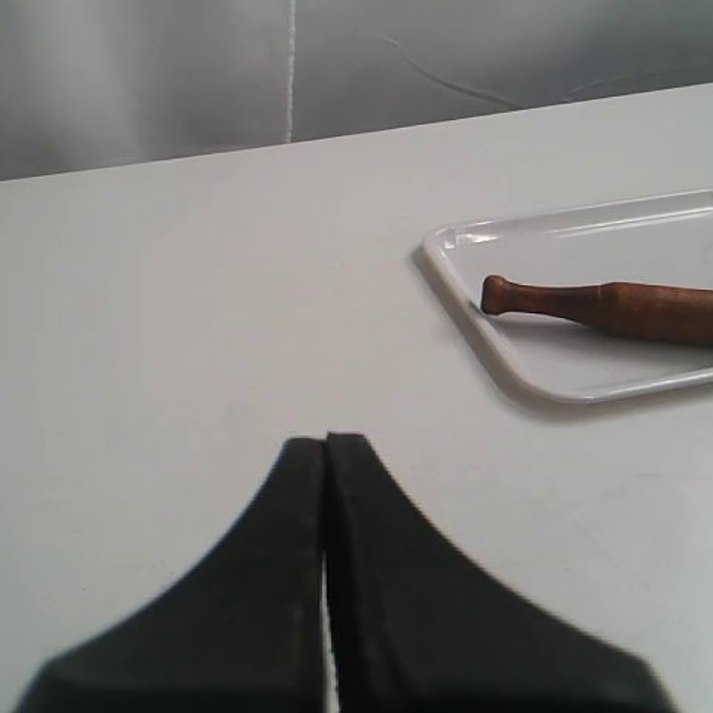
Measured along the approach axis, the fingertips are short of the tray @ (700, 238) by 36.8cm.
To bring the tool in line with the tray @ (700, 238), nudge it right.
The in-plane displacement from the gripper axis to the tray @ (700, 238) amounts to 24.8cm to the right and 4.5cm down.
